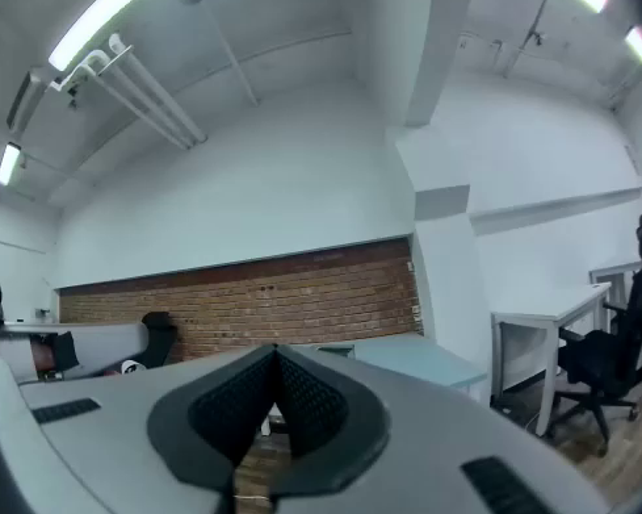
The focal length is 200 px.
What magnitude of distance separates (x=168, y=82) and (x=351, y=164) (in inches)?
76.96

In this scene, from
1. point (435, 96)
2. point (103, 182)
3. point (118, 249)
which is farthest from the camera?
point (103, 182)

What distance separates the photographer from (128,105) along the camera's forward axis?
99.1 centimetres

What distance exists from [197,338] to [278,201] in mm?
1393

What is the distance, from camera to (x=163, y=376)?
0.055 meters

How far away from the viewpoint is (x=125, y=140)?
148.3cm

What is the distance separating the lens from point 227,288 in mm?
1531

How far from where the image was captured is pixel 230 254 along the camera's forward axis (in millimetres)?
1434

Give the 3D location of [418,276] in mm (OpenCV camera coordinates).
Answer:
(696, 141, 1397)

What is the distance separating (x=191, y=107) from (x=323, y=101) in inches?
56.69

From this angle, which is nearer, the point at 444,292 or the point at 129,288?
the point at 444,292

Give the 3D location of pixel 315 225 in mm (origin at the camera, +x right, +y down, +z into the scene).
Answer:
(-35, -226, 1419)

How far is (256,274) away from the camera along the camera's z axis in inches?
60.36

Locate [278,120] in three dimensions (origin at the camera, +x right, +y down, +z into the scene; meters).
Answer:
(-0.353, -1.308, 1.631)

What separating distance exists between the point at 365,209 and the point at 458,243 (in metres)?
0.678

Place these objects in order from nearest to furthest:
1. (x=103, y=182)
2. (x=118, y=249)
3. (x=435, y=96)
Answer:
(x=435, y=96) → (x=118, y=249) → (x=103, y=182)

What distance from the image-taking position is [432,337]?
1.225 m

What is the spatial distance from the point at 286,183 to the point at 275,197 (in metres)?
0.152

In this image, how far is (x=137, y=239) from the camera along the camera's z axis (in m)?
1.542

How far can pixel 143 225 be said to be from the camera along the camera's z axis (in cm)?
156.5

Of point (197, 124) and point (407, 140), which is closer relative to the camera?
point (407, 140)

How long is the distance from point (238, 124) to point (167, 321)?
6.836ft

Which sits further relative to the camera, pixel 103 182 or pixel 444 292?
pixel 103 182
